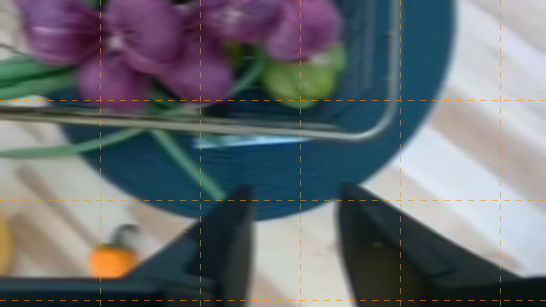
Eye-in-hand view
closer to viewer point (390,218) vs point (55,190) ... Point (390,218).
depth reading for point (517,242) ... 325 mm.
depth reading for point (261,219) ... 330 mm.
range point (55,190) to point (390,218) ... 337 mm.
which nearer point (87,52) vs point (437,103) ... Point (87,52).
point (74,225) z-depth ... 337 mm.
